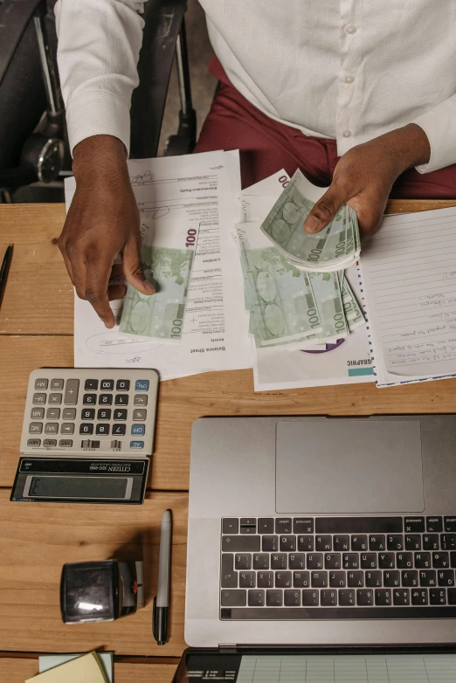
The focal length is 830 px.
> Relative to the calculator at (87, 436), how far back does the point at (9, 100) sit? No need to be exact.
164 mm
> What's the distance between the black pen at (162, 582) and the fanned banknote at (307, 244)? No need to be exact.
397 mm
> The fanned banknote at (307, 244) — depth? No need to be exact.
931 mm
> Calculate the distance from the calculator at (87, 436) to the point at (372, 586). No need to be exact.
339 mm
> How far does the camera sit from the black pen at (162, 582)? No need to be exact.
854 mm
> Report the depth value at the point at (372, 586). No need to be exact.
844 mm
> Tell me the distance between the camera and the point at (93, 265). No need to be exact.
924 mm
